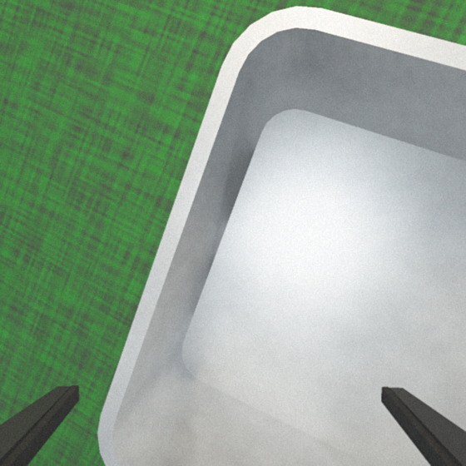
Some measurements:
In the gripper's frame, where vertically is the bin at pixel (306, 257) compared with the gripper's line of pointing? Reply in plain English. From the hand camera's perspective, the bin is offset from the gripper centerline by 1.1 inches up.
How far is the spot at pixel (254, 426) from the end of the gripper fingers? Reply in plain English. Measured at the fingertips, my distance to the spot at pixel (254, 426) is 4.4 inches.
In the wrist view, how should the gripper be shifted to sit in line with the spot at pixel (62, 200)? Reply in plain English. Centering the claw on the spot at pixel (62, 200) means moving it 4.8 inches to the left and 2.5 inches up.
